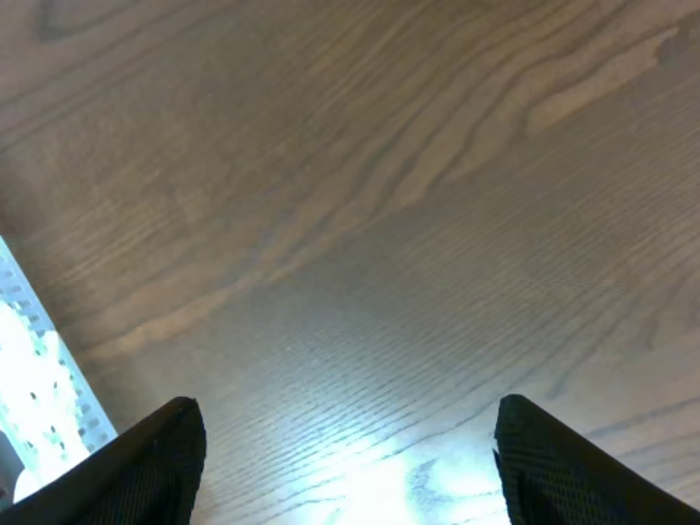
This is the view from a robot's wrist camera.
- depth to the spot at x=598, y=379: 351 millimeters
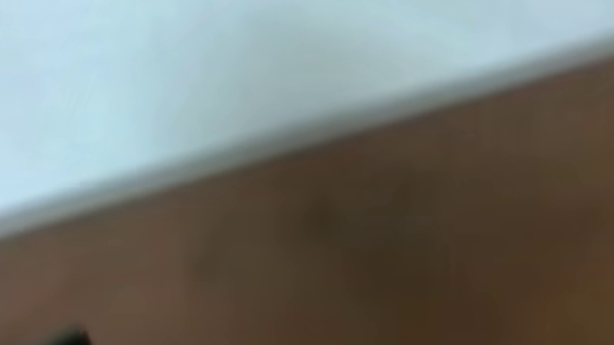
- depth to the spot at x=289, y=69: 414 millimeters
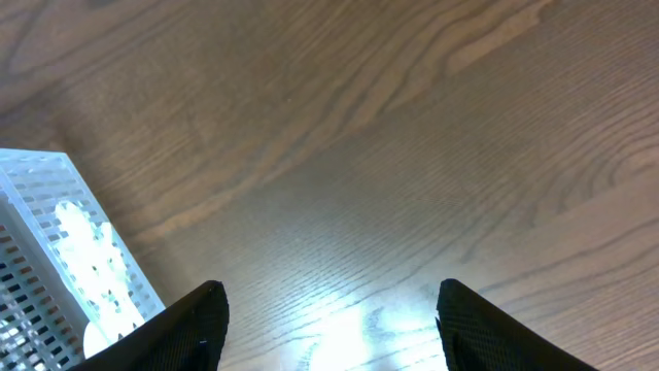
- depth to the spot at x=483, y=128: 336 millimeters
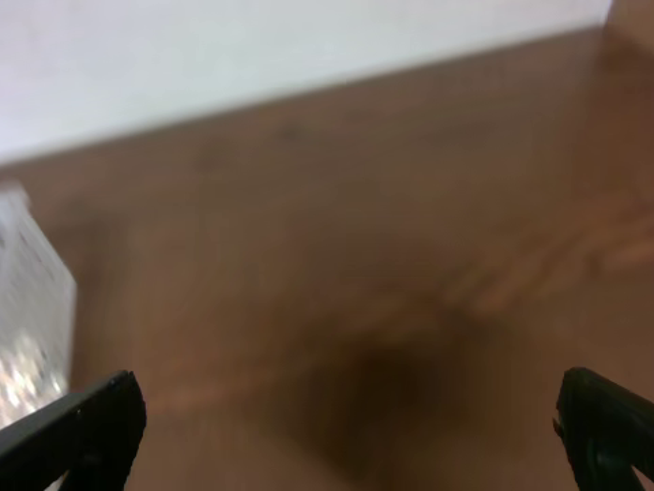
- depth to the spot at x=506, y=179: 399 millimeters
